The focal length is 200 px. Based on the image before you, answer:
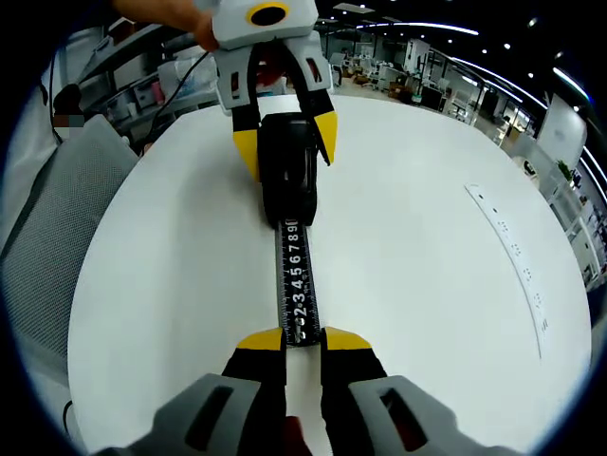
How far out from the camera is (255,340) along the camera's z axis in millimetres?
84

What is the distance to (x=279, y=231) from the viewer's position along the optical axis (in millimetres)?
155

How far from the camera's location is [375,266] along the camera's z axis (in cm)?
15.6

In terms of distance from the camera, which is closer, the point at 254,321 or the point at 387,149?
the point at 254,321

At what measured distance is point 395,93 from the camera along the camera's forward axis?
10.929 feet

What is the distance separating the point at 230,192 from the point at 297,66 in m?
0.145

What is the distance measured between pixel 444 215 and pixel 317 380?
215 mm

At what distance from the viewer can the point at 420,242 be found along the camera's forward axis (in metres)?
0.171

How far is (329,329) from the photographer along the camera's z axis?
0.331ft

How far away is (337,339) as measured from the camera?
0.288 feet

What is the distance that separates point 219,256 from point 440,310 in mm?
191

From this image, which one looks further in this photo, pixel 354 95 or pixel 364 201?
pixel 354 95

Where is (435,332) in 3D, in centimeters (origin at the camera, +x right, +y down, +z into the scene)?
(10.1, 7.6, 12.0)

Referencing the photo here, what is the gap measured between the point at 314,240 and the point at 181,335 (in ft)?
0.438

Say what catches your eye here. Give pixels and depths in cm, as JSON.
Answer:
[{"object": "blade", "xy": [293, 276], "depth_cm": 13.5}]

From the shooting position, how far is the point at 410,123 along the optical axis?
0.384 m

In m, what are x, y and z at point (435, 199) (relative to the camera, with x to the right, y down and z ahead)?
(0.161, -0.044, 0.212)
